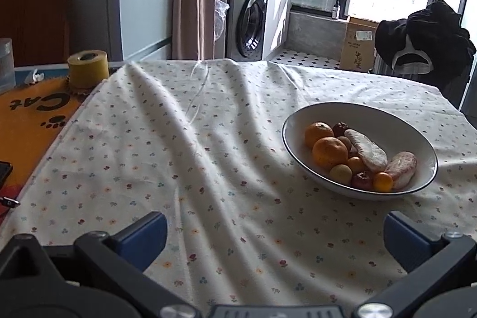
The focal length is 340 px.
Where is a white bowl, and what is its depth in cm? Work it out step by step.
Location: (412, 134)
Edge pixels: (281, 131), (437, 172)
Size in pixels = sqrt((437 - 281)^2 + (172 - 131)^2) = 161 px
True size: about 20.7 cm
Distance from the camera = focal length * true size / size in pixels = 340 * 20.7 / 161 = 43.7 cm
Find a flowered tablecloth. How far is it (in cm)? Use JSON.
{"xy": [208, 149], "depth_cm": 43.9}
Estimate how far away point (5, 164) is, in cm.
33.8
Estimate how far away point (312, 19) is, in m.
2.910
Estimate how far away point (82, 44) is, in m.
1.046
